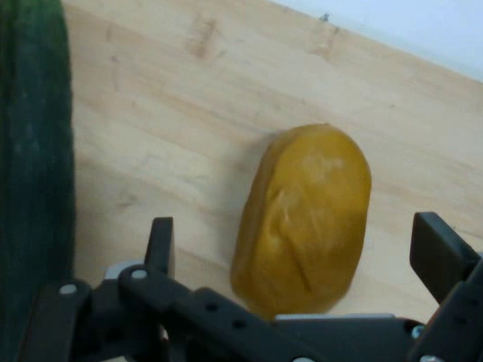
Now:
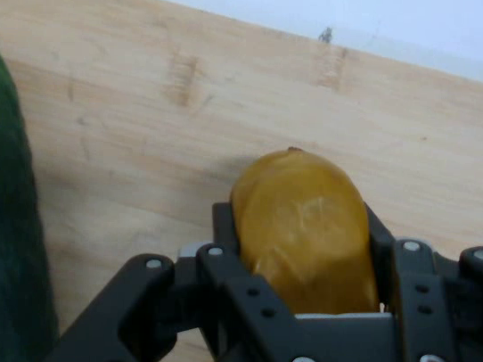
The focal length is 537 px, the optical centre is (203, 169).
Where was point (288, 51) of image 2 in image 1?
[291, 23]
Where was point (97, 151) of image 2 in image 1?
[124, 84]
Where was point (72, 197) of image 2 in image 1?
[99, 118]
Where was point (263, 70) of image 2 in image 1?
[268, 36]
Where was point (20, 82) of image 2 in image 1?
[69, 21]
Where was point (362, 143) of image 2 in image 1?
[342, 104]
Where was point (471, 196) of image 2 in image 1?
[426, 157]
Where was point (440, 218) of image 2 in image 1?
[398, 172]
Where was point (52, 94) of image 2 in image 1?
[93, 33]
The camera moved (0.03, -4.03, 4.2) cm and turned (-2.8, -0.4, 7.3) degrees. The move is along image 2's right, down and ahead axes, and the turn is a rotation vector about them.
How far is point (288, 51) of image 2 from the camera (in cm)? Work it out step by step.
Match in image 1: (291, 23)
Lens distortion: small
Corrected for the turn = (291, 23) rotated by (2.8, 0.4, -7.3) degrees = (275, -16)
Disparity in y = -16 - 51 = -67 px
Pixels from centre = -16 - 169 = -185 px
Depth = (focal length · move down - pixels from centre · move ahead) / disparity = (537 · (-4.03) - (-185) · 4.2) / (-67) = (-2164.11 - (-777)) / (-67) = -1387.11 / (-67) = 20.7 cm
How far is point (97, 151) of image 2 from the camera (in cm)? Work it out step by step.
Match in image 1: (124, 84)
Lens distortion: small
Corrected for the turn = (124, 84) rotated by (2.8, 0.4, -7.3) degrees = (115, 68)
Disparity in y = 68 - 151 = -83 px
Pixels from centre = 68 - 169 = -101 px
Depth = (focal length · move down - pixels from centre · move ahead) / disparity = (537 · (-4.03) - (-101) · 4.2) / (-83) = (-2164.11 - (-424.2)) / (-83) = -1739.91 / (-83) = 21.0 cm
